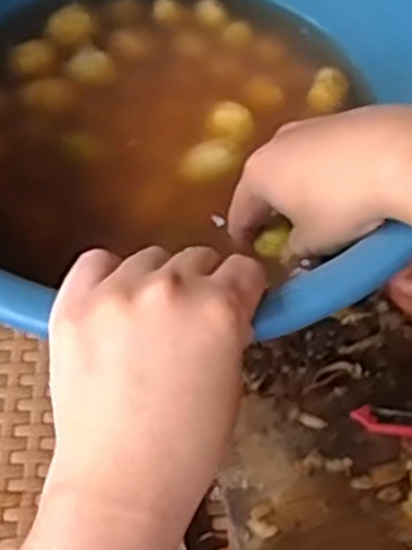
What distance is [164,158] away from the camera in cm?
54.5

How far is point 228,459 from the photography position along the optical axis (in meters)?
0.48

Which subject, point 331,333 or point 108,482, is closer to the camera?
point 108,482

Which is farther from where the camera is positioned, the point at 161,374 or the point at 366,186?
the point at 366,186

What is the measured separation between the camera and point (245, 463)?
0.48 metres

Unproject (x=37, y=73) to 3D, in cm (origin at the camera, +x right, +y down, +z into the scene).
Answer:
(-12.5, -15.0, 58.7)

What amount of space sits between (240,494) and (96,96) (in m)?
0.30

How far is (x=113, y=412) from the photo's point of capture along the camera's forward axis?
33.7cm

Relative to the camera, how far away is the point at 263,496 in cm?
46.9

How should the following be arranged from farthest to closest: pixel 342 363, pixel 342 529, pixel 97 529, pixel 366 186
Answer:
pixel 342 363 > pixel 342 529 > pixel 366 186 > pixel 97 529

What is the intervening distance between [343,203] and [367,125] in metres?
0.04

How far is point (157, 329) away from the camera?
1.109ft

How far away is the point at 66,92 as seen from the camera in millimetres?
579

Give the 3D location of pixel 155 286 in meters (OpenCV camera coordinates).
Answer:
(-0.022, 0.005, 0.342)

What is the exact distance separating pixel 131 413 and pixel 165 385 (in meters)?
0.02

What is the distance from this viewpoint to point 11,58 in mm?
592

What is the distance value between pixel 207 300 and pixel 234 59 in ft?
1.02

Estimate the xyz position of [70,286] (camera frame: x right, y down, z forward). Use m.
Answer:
(-0.061, 0.005, 0.359)

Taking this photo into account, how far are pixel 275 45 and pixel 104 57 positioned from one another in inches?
5.18

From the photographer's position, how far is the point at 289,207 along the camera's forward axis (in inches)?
16.65

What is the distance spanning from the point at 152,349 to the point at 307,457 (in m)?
0.19

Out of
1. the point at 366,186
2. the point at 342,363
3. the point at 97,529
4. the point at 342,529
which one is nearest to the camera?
the point at 97,529
